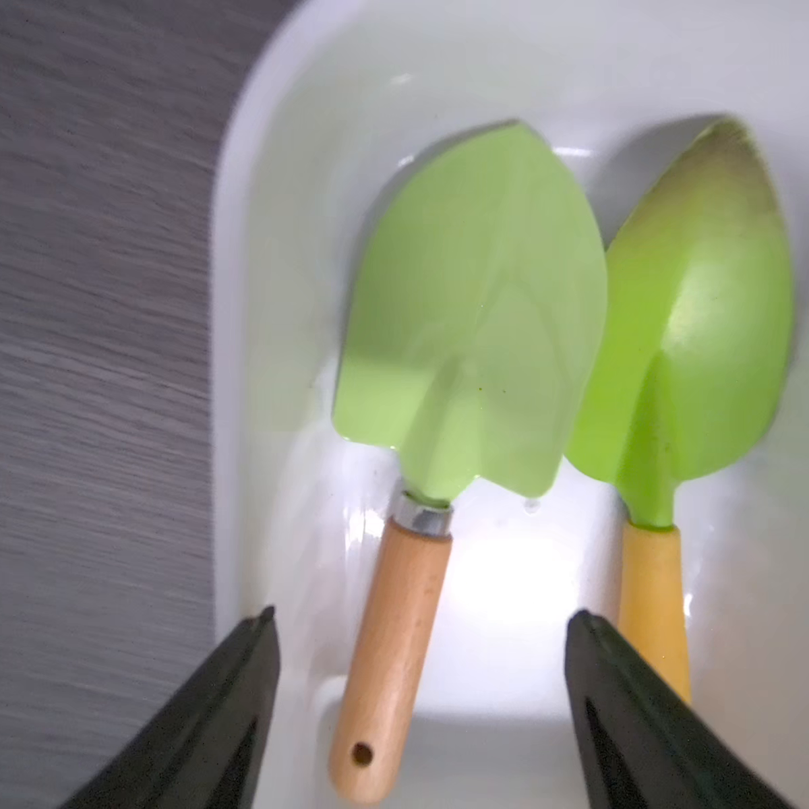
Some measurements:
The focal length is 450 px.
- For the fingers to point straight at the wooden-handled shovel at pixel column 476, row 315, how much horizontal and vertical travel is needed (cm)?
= 1.8 right; 4.8 up
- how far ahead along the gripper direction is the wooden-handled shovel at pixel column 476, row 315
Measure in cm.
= 6.0
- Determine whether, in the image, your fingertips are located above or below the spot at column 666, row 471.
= below
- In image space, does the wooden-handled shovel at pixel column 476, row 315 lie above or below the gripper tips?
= above
